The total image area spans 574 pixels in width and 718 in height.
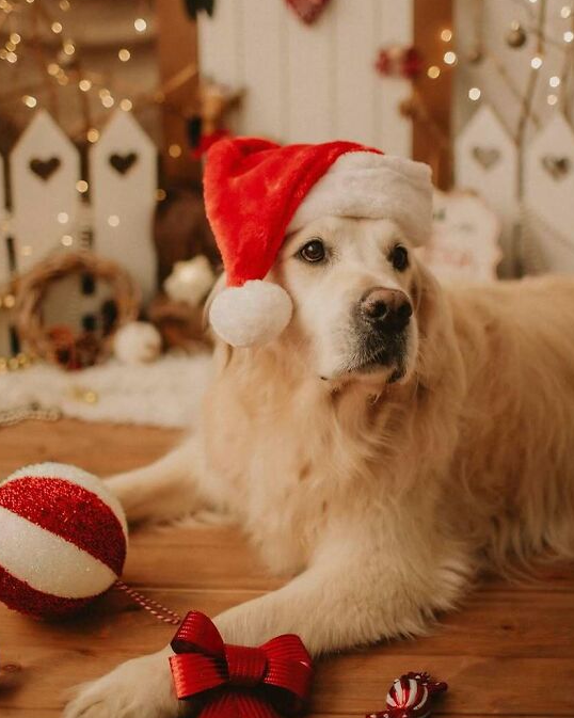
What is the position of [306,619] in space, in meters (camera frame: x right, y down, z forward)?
(0.04, 0.50, 1.52)

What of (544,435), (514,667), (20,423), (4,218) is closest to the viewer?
(514,667)

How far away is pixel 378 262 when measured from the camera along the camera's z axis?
1588mm

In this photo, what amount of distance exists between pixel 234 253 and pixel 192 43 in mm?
2479

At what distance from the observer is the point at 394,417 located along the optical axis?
167cm

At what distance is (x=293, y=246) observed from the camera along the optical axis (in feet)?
5.28

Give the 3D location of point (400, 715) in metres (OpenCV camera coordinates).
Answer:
(0.19, 0.59, 1.29)

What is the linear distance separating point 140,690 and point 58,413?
1.76 metres

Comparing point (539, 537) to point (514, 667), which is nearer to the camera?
point (514, 667)

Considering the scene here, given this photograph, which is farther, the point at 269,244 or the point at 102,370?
the point at 102,370

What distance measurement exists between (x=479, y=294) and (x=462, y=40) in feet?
6.95

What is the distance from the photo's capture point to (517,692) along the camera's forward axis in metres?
1.42

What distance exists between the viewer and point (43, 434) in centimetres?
273

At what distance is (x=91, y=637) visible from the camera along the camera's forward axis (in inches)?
61.7

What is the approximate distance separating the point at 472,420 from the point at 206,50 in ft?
8.41

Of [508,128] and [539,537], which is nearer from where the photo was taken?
[539,537]

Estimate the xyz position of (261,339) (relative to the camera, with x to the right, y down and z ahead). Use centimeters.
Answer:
(-5, -4, 153)

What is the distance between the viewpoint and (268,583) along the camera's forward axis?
70.5 inches

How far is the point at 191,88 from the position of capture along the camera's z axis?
3709 mm

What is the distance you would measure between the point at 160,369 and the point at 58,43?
160 centimetres

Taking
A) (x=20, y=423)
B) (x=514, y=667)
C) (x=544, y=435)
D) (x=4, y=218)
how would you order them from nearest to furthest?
(x=514, y=667) → (x=544, y=435) → (x=20, y=423) → (x=4, y=218)

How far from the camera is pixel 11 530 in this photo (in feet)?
4.90

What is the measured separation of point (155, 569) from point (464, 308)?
97 cm
